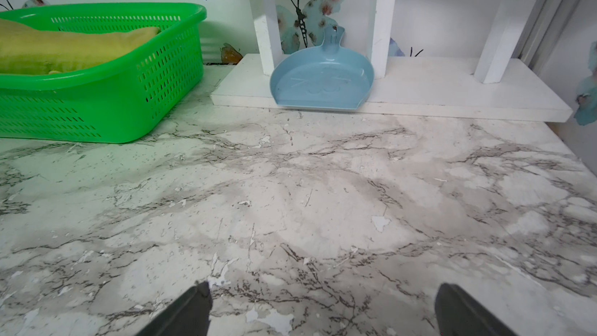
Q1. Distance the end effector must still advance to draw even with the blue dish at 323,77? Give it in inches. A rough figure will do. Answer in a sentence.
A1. For the fingertips to be even with the blue dish at 323,77, the arm must advance 12 in.

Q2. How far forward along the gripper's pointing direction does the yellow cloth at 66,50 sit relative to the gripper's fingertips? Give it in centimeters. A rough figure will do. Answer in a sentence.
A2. The approach depth from the fingertips to the yellow cloth at 66,50 is about 22 cm.

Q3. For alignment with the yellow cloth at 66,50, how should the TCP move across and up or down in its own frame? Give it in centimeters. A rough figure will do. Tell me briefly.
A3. Go 28 cm left and 7 cm up.

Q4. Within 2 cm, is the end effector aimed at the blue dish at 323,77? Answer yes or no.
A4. No

